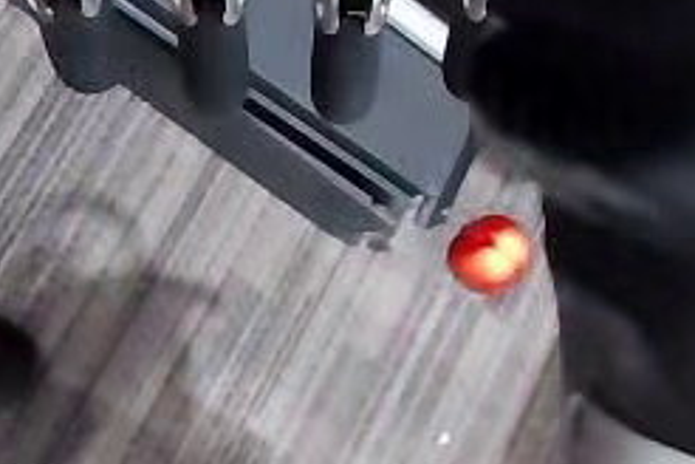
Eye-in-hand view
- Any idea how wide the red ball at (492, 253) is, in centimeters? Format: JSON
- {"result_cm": 5.8}
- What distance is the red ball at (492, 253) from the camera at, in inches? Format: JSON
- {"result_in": 24.6}
